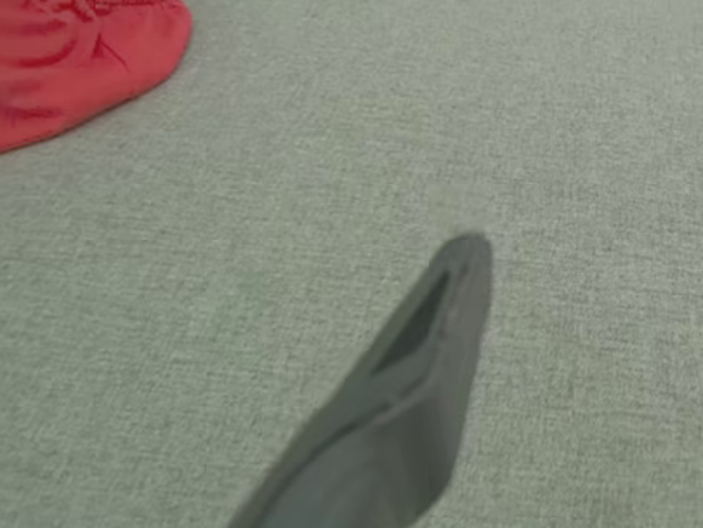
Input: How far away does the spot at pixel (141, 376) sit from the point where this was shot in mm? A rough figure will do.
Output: 229 mm
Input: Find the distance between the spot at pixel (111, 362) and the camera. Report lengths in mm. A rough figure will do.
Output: 234 mm
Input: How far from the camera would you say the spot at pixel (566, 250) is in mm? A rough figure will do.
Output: 245 mm
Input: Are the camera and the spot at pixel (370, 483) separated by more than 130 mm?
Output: nope
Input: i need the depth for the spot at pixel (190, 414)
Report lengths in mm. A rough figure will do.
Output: 220 mm
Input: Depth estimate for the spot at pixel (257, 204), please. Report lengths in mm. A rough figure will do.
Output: 270 mm
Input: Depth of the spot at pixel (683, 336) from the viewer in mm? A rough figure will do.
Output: 218 mm
